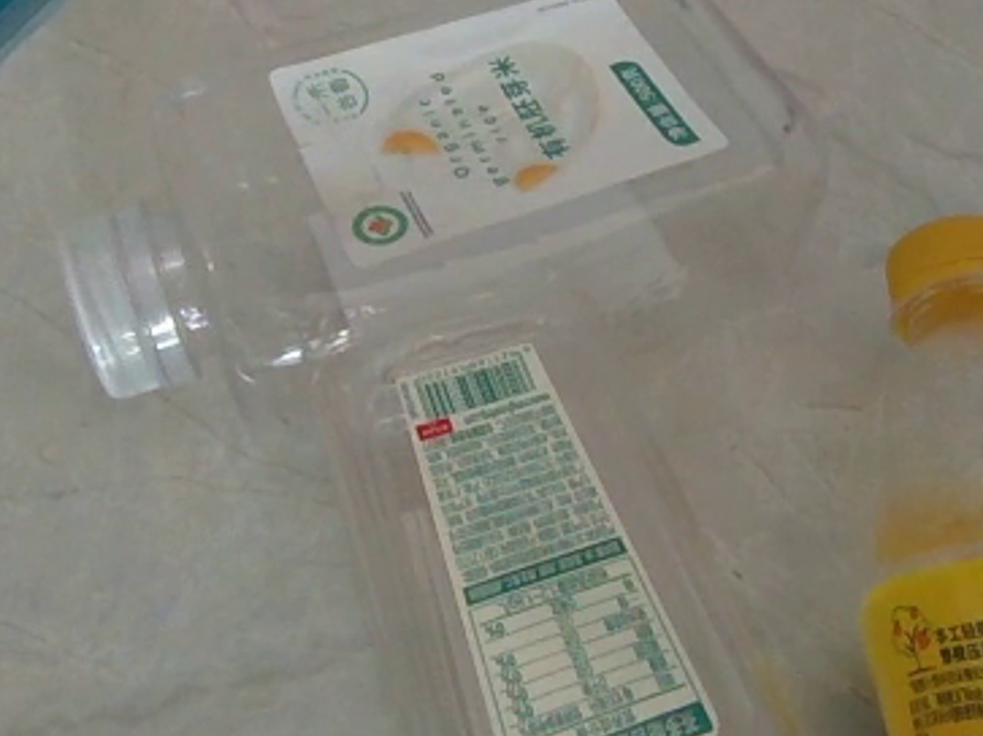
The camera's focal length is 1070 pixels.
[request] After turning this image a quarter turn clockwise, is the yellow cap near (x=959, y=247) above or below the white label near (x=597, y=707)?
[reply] below
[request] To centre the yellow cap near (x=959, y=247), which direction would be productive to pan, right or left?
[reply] right
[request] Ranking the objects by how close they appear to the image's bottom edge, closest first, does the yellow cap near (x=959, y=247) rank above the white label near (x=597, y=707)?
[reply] no
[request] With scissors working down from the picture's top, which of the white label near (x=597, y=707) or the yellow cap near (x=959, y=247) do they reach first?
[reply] the yellow cap
